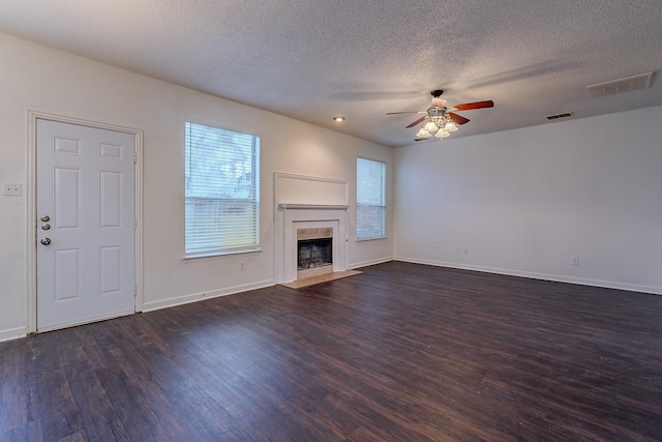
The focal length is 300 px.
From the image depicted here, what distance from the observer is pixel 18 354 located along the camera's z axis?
255 cm

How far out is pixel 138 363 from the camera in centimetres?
240

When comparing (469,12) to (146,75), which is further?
(146,75)

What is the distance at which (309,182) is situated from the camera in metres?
5.53

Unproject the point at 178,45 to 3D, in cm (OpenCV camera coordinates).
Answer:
(-148, -171, 293)

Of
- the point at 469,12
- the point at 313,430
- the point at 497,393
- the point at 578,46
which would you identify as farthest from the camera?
the point at 578,46

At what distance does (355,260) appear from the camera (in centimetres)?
654

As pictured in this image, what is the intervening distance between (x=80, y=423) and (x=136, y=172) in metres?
2.67

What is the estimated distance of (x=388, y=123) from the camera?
5.39 meters

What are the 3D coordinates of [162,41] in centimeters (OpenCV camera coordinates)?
(-161, -171, 288)

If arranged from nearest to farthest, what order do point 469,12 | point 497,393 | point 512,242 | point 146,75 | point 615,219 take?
1. point 497,393
2. point 469,12
3. point 146,75
4. point 615,219
5. point 512,242

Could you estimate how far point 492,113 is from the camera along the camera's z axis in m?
4.82

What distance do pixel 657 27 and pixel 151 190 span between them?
524 cm

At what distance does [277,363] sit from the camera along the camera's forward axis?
2410mm

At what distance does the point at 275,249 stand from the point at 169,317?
74.8 inches

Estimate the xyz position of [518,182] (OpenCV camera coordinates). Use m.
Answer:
(3.59, -0.73, 5.77)

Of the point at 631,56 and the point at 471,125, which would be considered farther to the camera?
the point at 471,125

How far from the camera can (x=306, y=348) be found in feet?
8.81

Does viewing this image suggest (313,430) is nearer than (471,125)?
Yes

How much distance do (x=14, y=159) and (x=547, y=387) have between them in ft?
16.1

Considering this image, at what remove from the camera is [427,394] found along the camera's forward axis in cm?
201

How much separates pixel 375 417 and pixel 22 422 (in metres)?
2.04

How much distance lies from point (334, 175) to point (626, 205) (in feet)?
15.8
